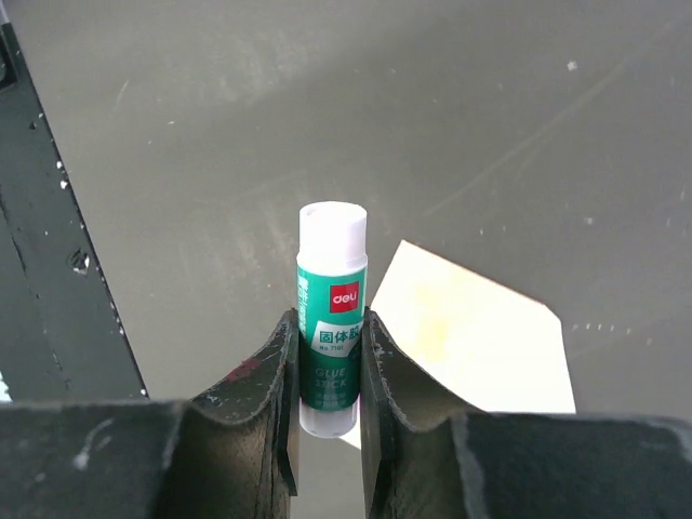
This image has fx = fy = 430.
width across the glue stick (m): 0.018
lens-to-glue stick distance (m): 0.109
